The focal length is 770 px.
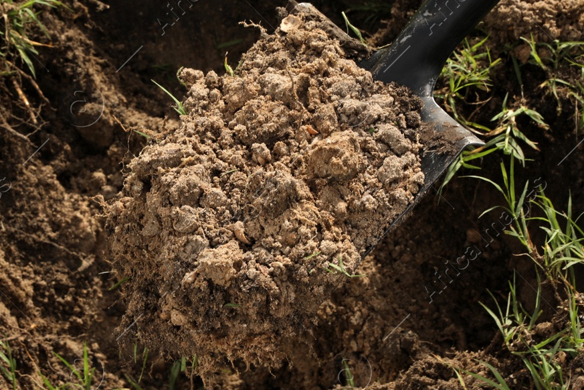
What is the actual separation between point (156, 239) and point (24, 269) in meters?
0.60

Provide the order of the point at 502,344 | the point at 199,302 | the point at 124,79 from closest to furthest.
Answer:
the point at 199,302 → the point at 502,344 → the point at 124,79

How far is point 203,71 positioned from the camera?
2579 mm

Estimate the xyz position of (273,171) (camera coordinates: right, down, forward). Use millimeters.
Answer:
(-48, -56, 1915)

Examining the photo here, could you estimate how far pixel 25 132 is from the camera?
92.9 inches

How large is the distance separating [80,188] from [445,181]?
3.63 ft

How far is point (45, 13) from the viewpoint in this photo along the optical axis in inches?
94.7

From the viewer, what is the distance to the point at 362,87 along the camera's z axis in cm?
210

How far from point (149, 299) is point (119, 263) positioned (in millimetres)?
152

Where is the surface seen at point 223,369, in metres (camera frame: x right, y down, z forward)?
(-0.20, 0.51, 2.25)

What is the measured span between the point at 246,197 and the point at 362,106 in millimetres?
398

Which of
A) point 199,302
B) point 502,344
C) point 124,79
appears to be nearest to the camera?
point 199,302

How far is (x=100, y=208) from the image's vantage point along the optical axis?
7.60 ft

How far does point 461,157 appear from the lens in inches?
84.3

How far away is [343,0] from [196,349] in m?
1.36

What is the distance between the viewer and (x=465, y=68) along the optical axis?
233 cm

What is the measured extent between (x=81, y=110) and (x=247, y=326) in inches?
39.0

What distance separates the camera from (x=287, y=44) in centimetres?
214

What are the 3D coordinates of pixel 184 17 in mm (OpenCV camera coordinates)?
(-365, -598, 2620)

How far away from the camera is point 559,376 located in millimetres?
2012

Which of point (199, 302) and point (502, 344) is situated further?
point (502, 344)

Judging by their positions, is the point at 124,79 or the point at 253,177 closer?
the point at 253,177

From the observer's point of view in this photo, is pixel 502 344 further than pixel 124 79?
No
